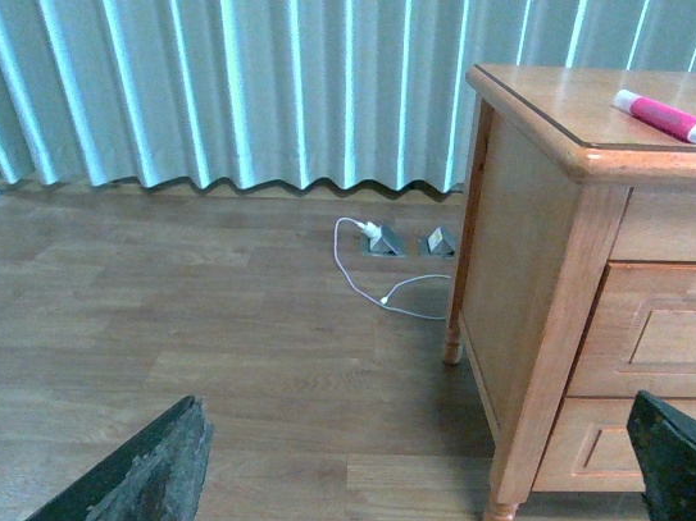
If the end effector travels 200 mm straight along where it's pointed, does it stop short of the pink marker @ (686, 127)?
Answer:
yes
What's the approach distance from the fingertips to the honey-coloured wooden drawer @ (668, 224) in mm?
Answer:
306 mm
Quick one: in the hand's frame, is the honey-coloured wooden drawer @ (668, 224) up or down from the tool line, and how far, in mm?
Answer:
down by 70 mm
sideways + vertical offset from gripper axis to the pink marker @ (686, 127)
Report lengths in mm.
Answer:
right by 232 mm, up by 2 mm
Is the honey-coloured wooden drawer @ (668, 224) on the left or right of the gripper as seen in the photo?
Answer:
right
